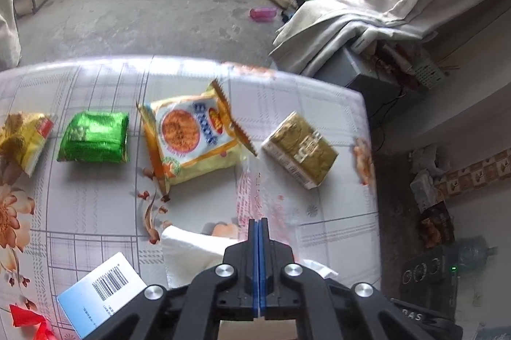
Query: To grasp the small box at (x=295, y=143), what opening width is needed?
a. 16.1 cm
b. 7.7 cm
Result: b.
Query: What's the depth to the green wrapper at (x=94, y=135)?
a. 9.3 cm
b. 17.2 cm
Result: b.
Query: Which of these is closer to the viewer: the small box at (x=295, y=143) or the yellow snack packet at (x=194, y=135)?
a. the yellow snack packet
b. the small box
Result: a.
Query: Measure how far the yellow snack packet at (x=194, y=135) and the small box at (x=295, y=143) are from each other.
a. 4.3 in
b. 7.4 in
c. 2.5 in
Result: a.
